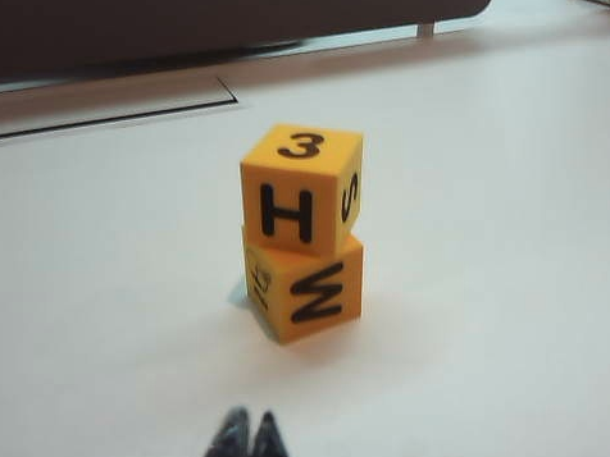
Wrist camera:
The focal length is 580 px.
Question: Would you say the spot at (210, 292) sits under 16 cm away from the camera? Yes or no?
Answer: No.

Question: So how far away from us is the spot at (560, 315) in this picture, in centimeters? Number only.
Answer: 33.3

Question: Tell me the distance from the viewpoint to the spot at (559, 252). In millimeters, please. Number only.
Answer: 383

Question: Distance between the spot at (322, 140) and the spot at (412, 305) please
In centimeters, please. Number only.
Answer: 11.4

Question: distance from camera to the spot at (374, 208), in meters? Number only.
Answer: 0.436

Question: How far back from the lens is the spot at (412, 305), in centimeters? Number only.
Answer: 34.4

